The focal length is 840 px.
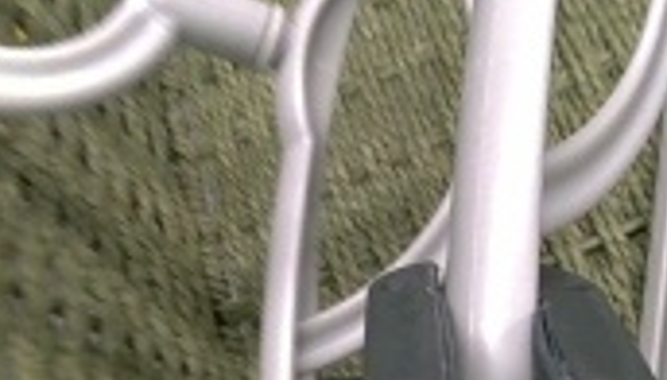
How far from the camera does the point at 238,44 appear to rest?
0.521 ft

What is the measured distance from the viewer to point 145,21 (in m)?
0.153

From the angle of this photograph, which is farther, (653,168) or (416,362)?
(653,168)

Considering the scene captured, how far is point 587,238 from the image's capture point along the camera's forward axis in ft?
0.696

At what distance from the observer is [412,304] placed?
0.096m

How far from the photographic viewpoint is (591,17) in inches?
9.27

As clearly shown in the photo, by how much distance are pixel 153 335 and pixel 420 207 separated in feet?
0.263

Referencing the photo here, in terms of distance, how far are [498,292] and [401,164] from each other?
0.146 m

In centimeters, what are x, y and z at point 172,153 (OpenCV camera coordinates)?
(-4.8, -1.0, 26.0)

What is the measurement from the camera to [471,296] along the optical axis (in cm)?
9.3

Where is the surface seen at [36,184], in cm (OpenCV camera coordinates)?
(-5.8, -0.1, 17.1)

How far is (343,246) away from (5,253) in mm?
102

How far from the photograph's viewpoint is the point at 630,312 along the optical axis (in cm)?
20.1

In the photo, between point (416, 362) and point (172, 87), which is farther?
point (172, 87)

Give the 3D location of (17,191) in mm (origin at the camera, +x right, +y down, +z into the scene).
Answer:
(-59, 1, 164)

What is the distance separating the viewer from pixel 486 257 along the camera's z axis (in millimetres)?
93

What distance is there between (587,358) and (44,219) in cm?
11.9

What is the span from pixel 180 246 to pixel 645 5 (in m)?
0.142

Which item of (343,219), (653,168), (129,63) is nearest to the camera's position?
(129,63)

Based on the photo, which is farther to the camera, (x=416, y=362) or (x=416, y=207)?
(x=416, y=207)

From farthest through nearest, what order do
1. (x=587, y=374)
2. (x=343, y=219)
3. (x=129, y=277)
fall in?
(x=343, y=219) → (x=129, y=277) → (x=587, y=374)

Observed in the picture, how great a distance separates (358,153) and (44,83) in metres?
0.111

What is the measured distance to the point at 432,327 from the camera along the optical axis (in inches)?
3.58
